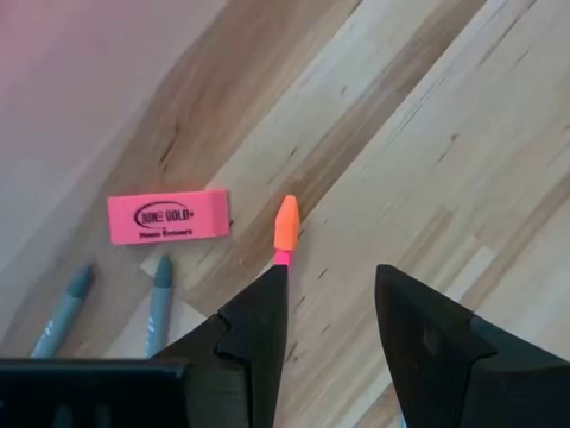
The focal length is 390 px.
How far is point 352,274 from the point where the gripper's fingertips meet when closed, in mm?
84

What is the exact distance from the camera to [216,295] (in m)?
0.182

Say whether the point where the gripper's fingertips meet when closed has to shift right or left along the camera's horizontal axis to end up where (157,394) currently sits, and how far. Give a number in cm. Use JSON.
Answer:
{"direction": "left", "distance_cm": 2.7}

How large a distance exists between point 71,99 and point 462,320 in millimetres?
178

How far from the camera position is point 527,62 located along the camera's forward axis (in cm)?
18.4

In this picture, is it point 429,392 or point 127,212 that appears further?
point 127,212

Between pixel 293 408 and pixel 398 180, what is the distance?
12.5 cm

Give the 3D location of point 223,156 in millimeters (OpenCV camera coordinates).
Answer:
(-28, -27, 180)

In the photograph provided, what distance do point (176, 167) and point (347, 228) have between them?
86 millimetres

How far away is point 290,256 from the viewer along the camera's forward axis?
0.596 ft

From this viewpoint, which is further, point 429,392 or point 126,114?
point 126,114

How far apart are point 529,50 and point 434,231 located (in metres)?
0.100

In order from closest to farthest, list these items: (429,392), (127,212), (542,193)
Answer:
(429,392) → (127,212) → (542,193)

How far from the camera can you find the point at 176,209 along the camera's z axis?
170mm

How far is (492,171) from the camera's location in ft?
0.621

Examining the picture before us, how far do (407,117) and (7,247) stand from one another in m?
0.194

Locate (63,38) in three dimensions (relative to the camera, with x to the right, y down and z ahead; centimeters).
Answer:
(-9.5, -7.5, 16.9)

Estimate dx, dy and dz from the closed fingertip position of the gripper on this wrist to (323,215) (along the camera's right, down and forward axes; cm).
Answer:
(0.3, -1.9, 7.7)

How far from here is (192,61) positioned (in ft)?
0.574

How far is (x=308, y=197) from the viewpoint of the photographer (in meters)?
0.183

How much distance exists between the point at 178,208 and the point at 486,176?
0.150 m

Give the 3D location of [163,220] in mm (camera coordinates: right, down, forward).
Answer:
(-53, 3, 170)

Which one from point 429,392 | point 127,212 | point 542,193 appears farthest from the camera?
point 542,193

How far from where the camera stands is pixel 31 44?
168mm

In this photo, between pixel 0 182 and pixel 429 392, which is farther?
pixel 0 182

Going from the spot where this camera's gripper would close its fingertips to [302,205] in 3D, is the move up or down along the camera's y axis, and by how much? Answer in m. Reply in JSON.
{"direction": "up", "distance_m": 0.024}

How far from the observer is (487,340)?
6.3 cm
